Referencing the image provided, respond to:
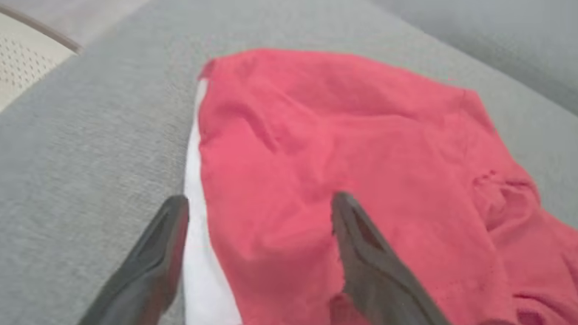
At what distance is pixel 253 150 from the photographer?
17.3 cm

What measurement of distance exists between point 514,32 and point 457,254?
48.5 centimetres

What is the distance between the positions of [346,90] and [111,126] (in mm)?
134

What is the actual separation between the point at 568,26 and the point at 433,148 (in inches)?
20.83

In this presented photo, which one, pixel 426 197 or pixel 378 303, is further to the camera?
pixel 426 197

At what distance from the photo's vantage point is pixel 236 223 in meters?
0.150

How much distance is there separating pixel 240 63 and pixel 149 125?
0.061m

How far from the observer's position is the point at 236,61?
18.5cm

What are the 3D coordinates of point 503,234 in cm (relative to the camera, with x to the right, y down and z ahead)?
(9.8, 3.3, 17.2)

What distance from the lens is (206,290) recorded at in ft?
0.477

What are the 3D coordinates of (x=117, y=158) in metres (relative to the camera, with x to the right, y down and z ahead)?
(-0.088, -0.002, 0.179)

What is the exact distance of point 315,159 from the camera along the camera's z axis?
0.177 meters

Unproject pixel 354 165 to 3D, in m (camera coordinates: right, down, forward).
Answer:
(0.031, 0.001, 0.175)

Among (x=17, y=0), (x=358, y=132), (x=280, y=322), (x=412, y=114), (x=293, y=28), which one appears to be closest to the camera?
(x=280, y=322)

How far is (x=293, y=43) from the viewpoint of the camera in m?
0.273

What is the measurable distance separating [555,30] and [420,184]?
519 mm

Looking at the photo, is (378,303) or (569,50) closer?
(378,303)

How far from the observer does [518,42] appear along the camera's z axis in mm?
501

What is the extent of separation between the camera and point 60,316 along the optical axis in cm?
13.4

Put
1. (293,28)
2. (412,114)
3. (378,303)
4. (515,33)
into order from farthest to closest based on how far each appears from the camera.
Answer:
(515,33), (293,28), (412,114), (378,303)

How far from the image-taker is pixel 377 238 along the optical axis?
0.087 m

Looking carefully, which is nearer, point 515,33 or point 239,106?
point 239,106

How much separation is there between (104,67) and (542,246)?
0.856 feet
